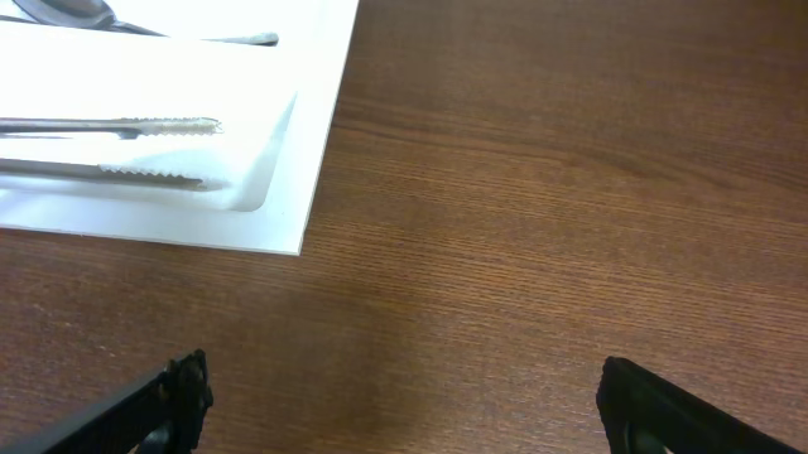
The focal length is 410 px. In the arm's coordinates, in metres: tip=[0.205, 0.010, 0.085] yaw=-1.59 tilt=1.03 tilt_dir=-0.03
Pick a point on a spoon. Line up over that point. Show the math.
Spoon: pixel (96, 20)
Where the gripper would land: (399, 434)
Gap right in the picture ≈ -0.209 m
Gap up in the picture ≈ 0.246 m
Picture right, in the arm's axes = (cos(yaw), sin(yaw)) = (cos(-1.59), sin(-1.59)) = (-0.019, -1.000)
Picture up, in the arm's axes = (-sin(yaw), cos(yaw)) = (1.000, -0.019)
Move = gap right * picture right + gap up * picture up = -0.209 * (-0.019, -1.000) + 0.246 * (1.000, -0.019) = (0.250, 0.204) m
Target = tip + move = (0.205, 0.010) + (0.250, 0.204) = (0.455, 0.214) m
Length of the move = sqrt(0.250^2 + 0.204^2) = 0.323 m
Lined up before moving (within 0.02 m)? 0.323 >= 0.02, so no
